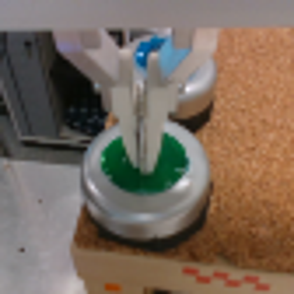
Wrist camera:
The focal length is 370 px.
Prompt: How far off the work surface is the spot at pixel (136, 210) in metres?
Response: 0.031 metres.

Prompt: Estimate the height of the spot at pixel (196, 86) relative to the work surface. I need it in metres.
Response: 0.037 metres.

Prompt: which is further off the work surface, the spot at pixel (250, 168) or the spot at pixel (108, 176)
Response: The spot at pixel (108, 176).

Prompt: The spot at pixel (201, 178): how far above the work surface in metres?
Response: 0.033 metres.

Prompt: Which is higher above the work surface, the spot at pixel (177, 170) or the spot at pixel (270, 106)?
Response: The spot at pixel (177, 170).

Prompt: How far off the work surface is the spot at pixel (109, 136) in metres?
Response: 0.037 metres.

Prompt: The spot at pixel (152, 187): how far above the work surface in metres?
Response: 0.037 metres.

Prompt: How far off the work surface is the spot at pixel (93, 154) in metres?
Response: 0.036 metres.

